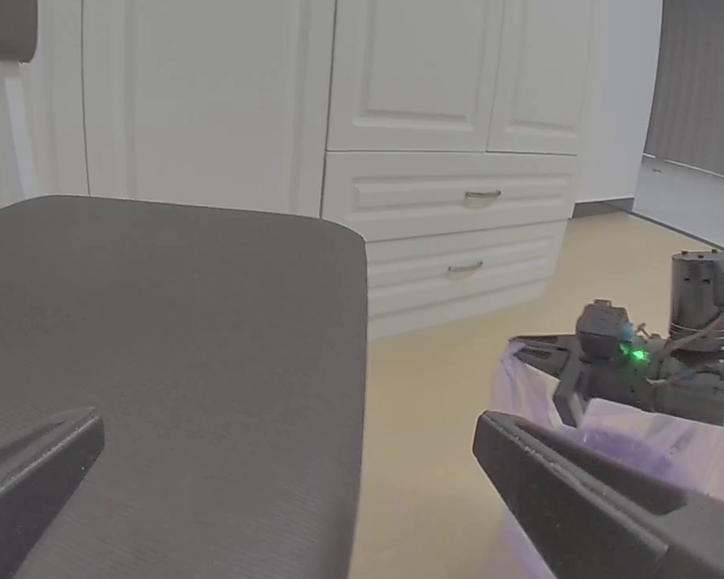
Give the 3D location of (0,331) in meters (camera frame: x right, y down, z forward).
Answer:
(-0.175, 0.028, 0.156)

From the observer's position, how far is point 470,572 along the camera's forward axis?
0.516 meters

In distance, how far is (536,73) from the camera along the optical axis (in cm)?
85.6

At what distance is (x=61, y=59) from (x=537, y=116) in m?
0.991

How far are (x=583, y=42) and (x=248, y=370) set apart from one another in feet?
3.789

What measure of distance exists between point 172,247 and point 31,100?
42.7cm

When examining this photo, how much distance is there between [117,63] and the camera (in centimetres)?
46.0

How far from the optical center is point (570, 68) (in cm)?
90.7

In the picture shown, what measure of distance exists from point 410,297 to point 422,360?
14.5cm

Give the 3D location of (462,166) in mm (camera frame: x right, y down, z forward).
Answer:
(220, -256, 857)

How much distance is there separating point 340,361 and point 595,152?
91.98 inches

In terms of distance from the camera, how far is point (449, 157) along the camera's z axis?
0.830 meters

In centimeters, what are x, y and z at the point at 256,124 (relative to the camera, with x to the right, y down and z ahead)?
(-16.7, -26.4, 61.0)

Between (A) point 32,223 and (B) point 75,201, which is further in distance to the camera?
(B) point 75,201

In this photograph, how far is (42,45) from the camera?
39.3 centimetres

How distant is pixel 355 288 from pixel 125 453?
0.584ft

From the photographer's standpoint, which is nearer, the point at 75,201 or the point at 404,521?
the point at 75,201

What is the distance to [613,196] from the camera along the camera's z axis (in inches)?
89.80

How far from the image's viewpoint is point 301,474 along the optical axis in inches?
5.31

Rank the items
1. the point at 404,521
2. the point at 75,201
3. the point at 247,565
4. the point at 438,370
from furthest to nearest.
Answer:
the point at 438,370
the point at 404,521
the point at 75,201
the point at 247,565

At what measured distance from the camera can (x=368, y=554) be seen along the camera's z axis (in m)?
0.530

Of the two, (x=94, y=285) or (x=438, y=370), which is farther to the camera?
(x=438, y=370)

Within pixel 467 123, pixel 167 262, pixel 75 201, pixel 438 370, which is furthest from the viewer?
pixel 438 370
